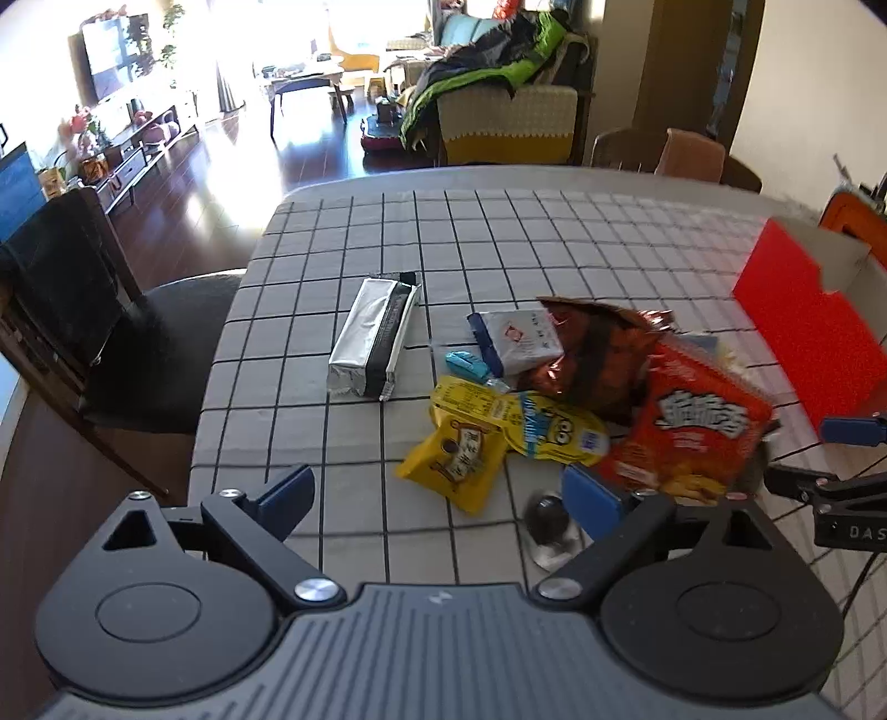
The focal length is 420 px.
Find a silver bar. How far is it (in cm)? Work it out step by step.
Location: (371, 338)
Opposite edges: (341, 329), (402, 346)
Apparent size = sqrt((402 - 341)**2 + (346 - 329)**2) = 63 px
Actual size ~ 4.8 cm
Distance = focal length * actual size / apparent size = 420 * 4.8 / 63 = 32.0 cm
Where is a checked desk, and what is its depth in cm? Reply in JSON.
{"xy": [332, 443], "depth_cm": 26.5}
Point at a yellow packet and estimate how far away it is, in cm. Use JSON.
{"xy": [457, 462], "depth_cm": 23.4}
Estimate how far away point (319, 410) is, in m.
0.281
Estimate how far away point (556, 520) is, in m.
0.224
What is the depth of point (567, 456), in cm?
25.1
